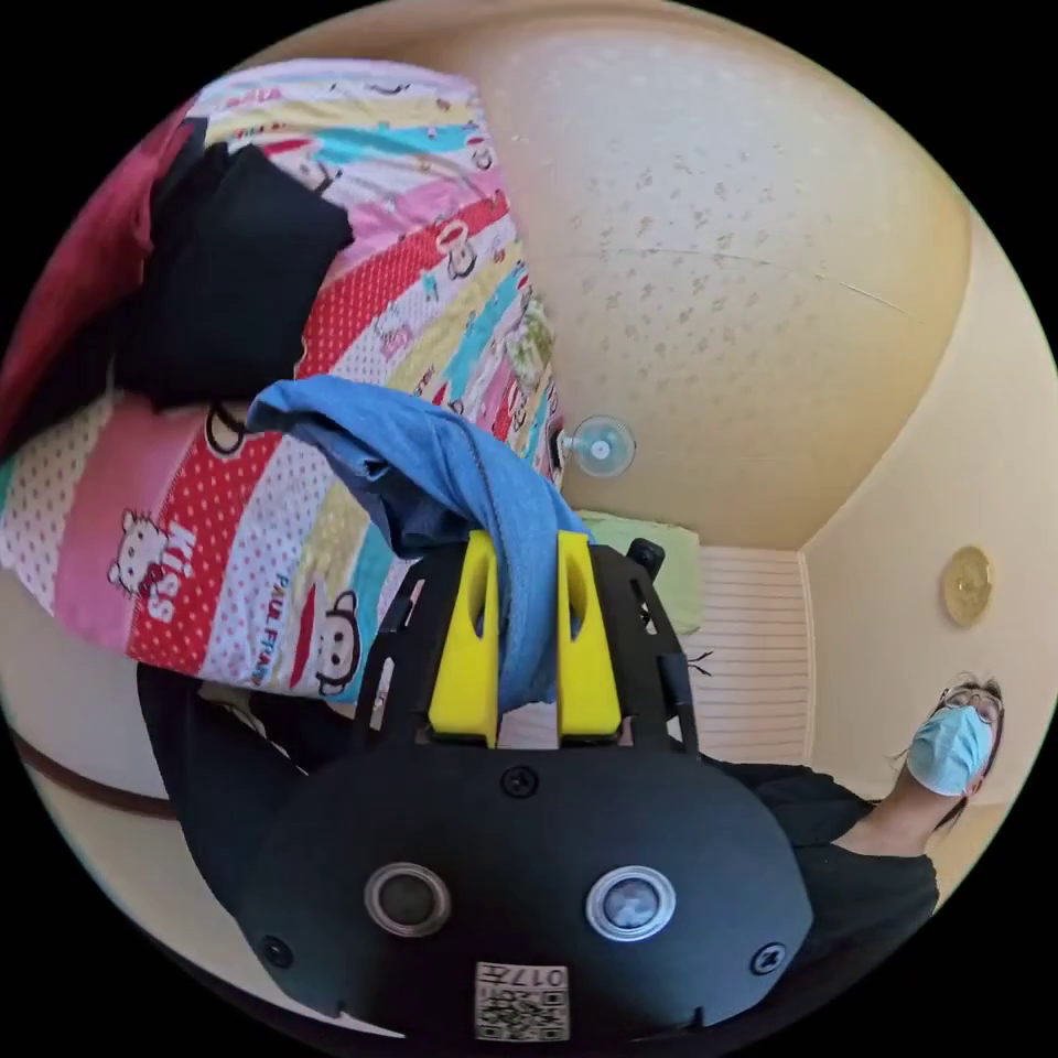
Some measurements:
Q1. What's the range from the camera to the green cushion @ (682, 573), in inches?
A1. That's 91.7 in.

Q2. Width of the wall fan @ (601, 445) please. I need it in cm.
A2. It measures about 33.0 cm.

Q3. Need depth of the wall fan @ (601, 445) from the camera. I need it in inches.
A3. 62.1 in, roughly.

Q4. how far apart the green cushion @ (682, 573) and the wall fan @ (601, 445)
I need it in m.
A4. ~1.362 m

